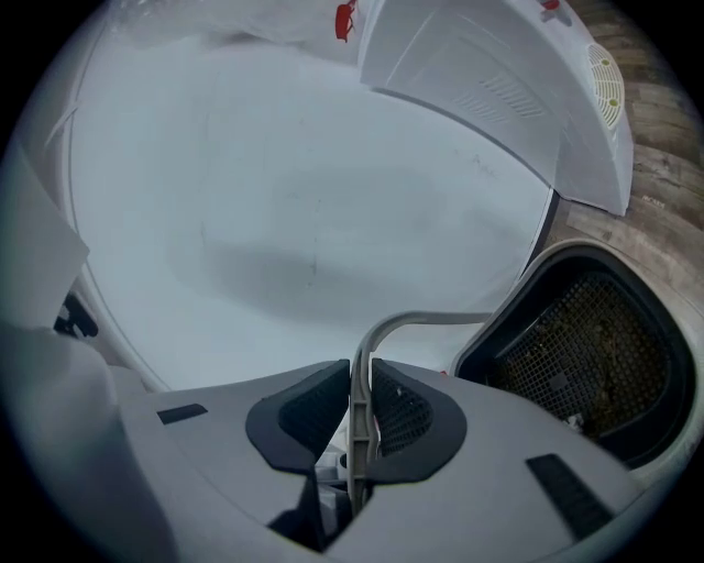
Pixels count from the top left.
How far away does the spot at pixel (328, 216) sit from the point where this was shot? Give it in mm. 330
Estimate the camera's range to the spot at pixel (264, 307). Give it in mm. 414
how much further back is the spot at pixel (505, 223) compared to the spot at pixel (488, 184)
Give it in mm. 65
